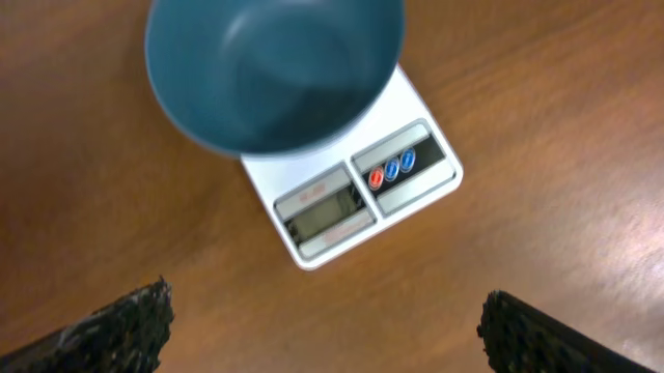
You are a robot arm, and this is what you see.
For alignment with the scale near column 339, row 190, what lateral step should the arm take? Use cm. Right: 0.6 centimeters
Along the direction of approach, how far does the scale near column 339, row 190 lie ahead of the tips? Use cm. 17.5 centimeters
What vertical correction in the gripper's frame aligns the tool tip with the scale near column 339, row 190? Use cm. Down: 5.1 centimeters
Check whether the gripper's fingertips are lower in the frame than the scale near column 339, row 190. Yes
